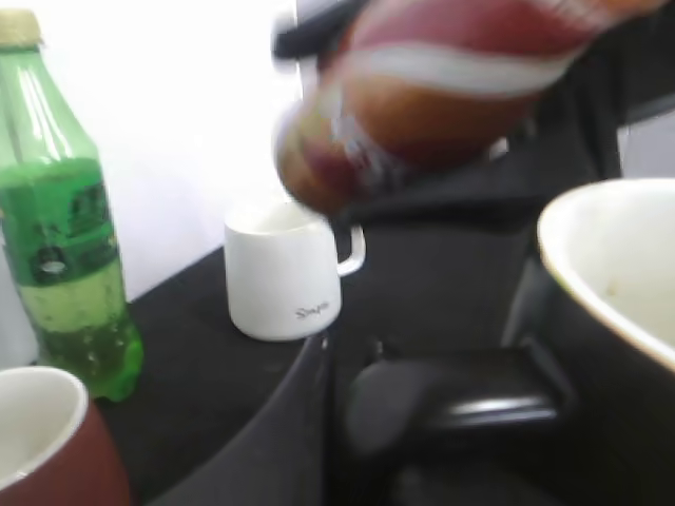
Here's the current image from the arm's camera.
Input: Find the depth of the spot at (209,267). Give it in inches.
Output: 20.8 inches
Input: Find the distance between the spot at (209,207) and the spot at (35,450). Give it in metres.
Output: 0.353 metres
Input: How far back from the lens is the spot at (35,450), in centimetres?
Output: 23.5 centimetres
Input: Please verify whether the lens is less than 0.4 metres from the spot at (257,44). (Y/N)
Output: N
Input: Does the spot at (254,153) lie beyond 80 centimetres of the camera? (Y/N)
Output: N
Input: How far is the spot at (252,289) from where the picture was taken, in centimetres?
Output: 39.0 centimetres
